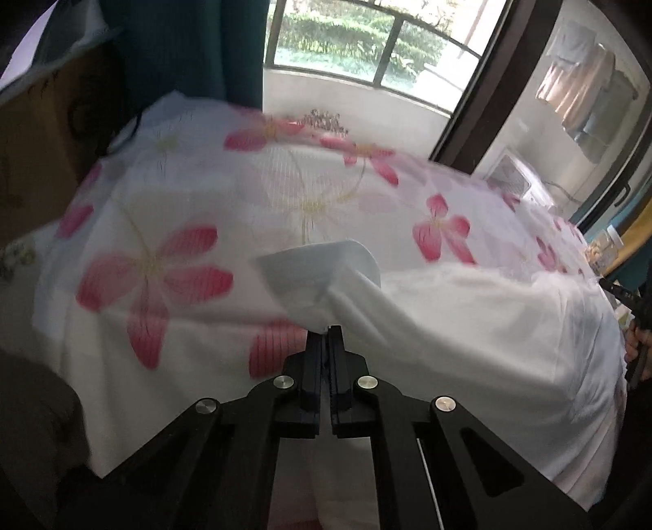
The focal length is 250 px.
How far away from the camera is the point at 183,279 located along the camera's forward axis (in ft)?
0.44

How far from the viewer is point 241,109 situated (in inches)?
8.59

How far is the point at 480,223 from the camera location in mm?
257

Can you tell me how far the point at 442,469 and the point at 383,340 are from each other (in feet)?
0.28

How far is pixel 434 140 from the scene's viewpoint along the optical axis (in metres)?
1.64

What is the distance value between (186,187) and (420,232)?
203 mm

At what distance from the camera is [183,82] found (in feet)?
0.59

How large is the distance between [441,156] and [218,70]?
40.6cm

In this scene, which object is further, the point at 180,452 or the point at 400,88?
the point at 400,88

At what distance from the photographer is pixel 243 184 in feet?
0.63

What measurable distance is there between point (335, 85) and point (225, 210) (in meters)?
1.58

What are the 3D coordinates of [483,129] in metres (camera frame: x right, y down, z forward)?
(0.278, -0.239, 0.324)

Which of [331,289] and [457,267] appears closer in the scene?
[331,289]

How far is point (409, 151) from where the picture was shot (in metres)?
1.73

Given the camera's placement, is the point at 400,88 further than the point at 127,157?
Yes

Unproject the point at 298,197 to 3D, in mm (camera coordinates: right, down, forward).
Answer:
(-20, -56, 199)

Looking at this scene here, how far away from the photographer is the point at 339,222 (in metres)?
0.20
